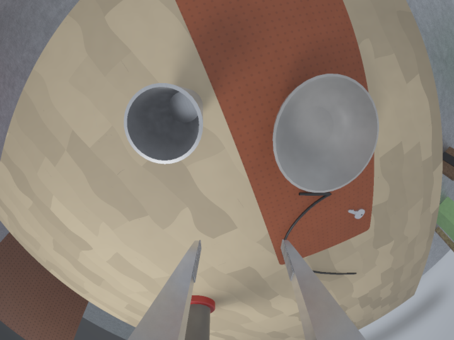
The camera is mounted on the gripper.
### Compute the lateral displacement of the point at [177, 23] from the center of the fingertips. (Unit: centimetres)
left 7.5 centimetres

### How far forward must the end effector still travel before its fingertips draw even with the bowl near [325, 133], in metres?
0.125 metres

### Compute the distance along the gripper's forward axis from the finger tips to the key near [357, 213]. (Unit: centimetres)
14.6 centimetres

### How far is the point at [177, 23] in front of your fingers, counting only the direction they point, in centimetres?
10.6 centimetres

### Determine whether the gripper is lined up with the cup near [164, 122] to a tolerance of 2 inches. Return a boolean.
false

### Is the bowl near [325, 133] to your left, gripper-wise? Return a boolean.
false

